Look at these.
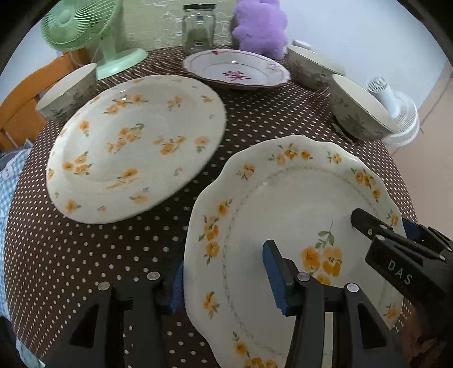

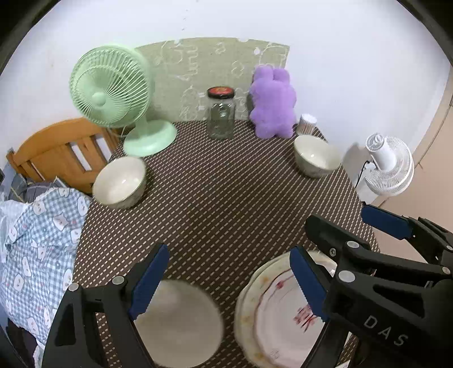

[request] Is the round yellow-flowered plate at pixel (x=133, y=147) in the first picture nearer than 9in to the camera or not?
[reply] Yes.
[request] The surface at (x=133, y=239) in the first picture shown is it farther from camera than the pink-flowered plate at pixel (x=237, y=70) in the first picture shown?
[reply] No.
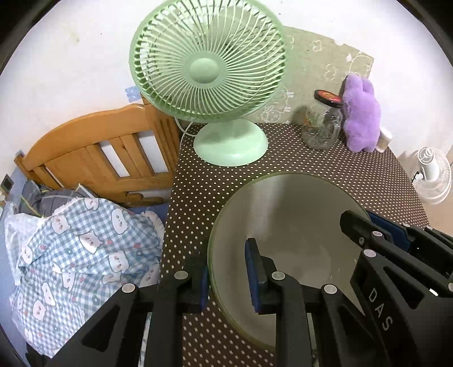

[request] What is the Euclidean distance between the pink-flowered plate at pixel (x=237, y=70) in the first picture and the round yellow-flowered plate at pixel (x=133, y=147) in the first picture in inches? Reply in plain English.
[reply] Between the pink-flowered plate at pixel (x=237, y=70) in the first picture and the round yellow-flowered plate at pixel (x=133, y=147) in the first picture, the distance is 9.1in.
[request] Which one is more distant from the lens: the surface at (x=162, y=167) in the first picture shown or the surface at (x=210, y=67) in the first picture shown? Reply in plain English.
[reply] Given the surface at (x=162, y=167) in the first picture shown and the surface at (x=210, y=67) in the first picture shown, the farther one from the lens is the surface at (x=210, y=67) in the first picture shown.
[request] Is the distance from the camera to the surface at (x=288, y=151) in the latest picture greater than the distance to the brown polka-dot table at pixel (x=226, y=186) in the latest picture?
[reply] Yes.
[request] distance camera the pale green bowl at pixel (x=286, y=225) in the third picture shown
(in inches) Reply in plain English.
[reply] From the lens, the pale green bowl at pixel (x=286, y=225) in the third picture shown is about 5.5in away.
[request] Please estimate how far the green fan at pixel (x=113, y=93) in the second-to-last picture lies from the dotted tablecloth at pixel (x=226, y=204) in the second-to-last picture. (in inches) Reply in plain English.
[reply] The distance from the green fan at pixel (x=113, y=93) in the second-to-last picture to the dotted tablecloth at pixel (x=226, y=204) in the second-to-last picture is 12.8in.
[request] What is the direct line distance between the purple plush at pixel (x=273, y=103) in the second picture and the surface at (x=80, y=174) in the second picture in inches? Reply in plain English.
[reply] distance from the purple plush at pixel (x=273, y=103) in the second picture to the surface at (x=80, y=174) in the second picture is roughly 34.7in
